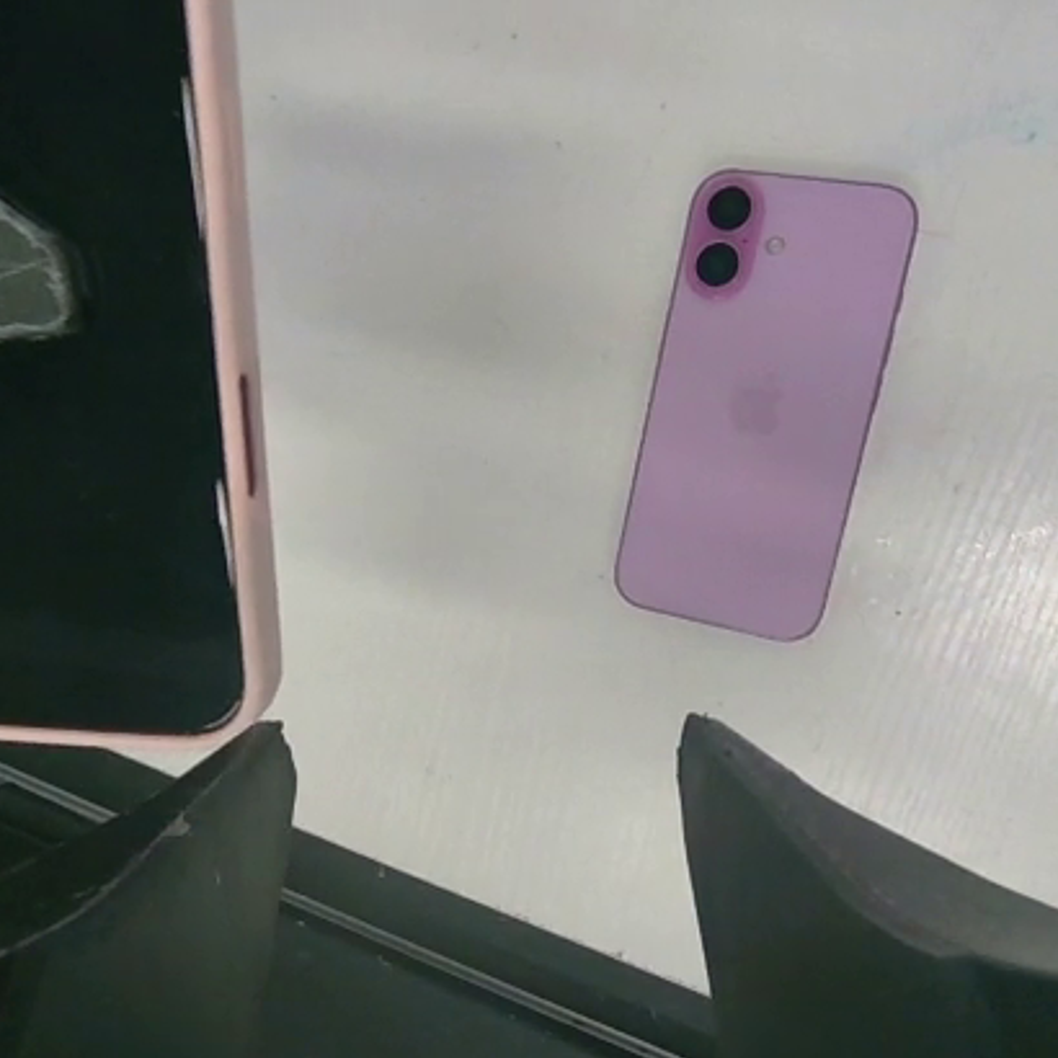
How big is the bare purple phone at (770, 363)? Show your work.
Physical span ≈ 14.6 cm
Edges: (713, 624), (812, 178)
Span in pixels = √((812 − 713)² + (624 − 178)²) = 457 px
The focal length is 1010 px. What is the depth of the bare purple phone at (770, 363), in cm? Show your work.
Distance from the camera = focal length × physical span / span in pixels = 1010 × 14.6 / 457 = 32.3 cm
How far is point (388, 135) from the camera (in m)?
0.367
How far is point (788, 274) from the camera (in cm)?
32.1
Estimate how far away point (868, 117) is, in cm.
31.3
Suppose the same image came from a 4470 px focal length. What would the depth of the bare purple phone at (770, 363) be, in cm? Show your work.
Distance from the camera = focal length × physical span / span in pixels = 4470 × 14.6 / 457 = 142.8 cm
